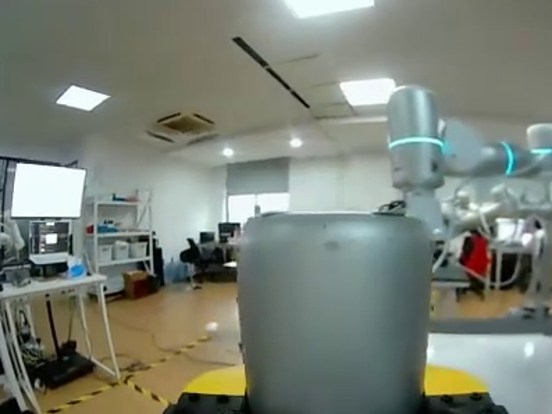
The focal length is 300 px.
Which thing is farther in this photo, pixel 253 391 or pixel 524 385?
pixel 524 385

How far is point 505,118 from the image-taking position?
303.8 centimetres

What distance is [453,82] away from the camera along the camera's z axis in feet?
8.450

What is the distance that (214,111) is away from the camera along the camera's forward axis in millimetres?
3876

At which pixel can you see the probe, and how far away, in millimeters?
(334, 313), 64 millimeters

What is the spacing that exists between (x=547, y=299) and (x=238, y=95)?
3759 millimetres

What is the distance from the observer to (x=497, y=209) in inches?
49.78

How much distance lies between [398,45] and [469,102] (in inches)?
59.05

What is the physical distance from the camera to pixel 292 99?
11.464ft

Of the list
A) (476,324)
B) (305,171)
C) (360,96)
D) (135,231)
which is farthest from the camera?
(305,171)

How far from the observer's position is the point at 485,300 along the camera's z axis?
9.742ft

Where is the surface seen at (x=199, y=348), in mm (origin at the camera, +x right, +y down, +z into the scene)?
(-724, 1195, 2325)

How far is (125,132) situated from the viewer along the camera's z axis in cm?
432.4

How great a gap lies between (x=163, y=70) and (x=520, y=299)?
516.4 cm

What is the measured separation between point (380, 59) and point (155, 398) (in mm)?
3265

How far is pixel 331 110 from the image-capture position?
3.814 m

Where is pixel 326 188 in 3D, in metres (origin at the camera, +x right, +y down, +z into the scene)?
(0.898, -0.344, 5.290)

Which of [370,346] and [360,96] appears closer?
[370,346]
